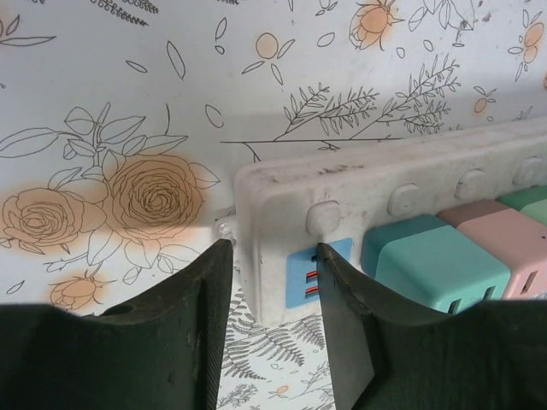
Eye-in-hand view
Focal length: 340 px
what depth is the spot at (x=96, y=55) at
4.3 in
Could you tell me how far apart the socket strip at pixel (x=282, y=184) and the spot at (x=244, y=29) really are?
2.3 in
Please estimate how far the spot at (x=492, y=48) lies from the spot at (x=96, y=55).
7.3 in
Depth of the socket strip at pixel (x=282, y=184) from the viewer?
5.1 in
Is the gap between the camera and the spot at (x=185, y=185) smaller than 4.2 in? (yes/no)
no
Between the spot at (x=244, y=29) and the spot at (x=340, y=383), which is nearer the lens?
the spot at (x=340, y=383)
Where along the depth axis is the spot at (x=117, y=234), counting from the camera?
5.6 in
